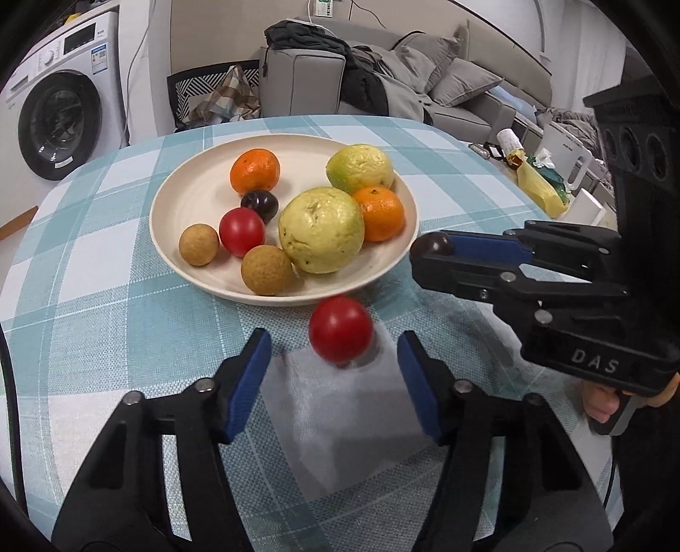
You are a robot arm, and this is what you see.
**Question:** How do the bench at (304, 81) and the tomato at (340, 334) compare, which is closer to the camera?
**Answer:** the tomato

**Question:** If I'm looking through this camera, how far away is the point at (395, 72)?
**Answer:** 916 mm

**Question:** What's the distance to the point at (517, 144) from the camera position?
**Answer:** 555 mm

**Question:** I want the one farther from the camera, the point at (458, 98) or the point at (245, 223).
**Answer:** the point at (458, 98)

